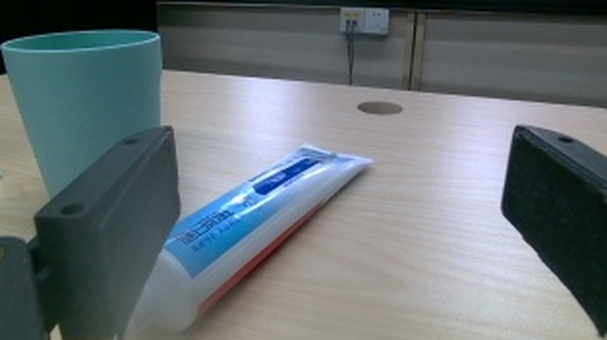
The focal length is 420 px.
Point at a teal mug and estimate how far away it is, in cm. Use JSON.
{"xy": [84, 74], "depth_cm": 21.8}
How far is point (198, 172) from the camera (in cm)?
30.7
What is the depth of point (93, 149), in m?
0.24
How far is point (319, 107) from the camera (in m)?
0.46
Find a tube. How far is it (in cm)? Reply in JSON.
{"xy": [227, 236], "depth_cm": 18.2}
